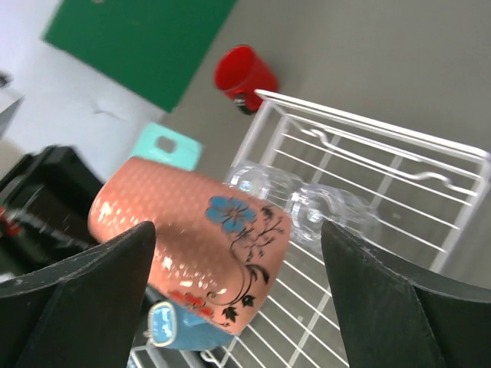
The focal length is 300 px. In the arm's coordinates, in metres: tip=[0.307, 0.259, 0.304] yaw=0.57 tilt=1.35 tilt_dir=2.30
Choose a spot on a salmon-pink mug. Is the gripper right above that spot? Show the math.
Salmon-pink mug: at (220, 249)
Where the gripper would land: (247, 230)
Offset right in the picture ≈ -0.011 m
Offset up in the picture ≈ -0.010 m
Picture right, in the arm's axes = (cos(yaw), sin(yaw)) = (cos(0.57), sin(0.57)) = (0.842, 0.540)
Picture up, in the arm's axes = (-sin(yaw), cos(yaw)) = (-0.540, 0.842)
Move = offset right × picture right + offset up × picture up = -0.011 × (0.842, 0.540) + (-0.010) × (-0.540, 0.842) = (-0.004, -0.014) m
New position = tip + move = (0.307, 0.259) + (-0.004, -0.014) = (0.303, 0.245) m
Distance to move = √((-0.004)² + (-0.014)²) = 0.015 m
Lined up (within 0.02 m)? 0.015 < 0.02, so yes
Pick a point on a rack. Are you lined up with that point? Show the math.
Rack: at (425, 182)
Where the gripper would land: (247, 230)
Offset right in the picture ≈ 0.079 m
Offset up in the picture ≈ 0.110 m
Picture right, in the arm's axes = (cos(yaw), sin(yaw)) = (cos(0.57), sin(0.57)) = (0.842, 0.540)
Picture up, in the arm's axes = (-sin(yaw), cos(yaw)) = (-0.540, 0.842)
Move = offset right × picture right + offset up × picture up = 0.079 × (0.842, 0.540) + 0.110 × (-0.540, 0.842) = (0.007, 0.135) m
New position = tip + move = (0.307, 0.259) + (0.007, 0.135) = (0.314, 0.394) m
Distance to move = √(0.007² + 0.135²) = 0.135 m
Lined up (within 0.02 m)? 0.135 ≥ 0.02, so no
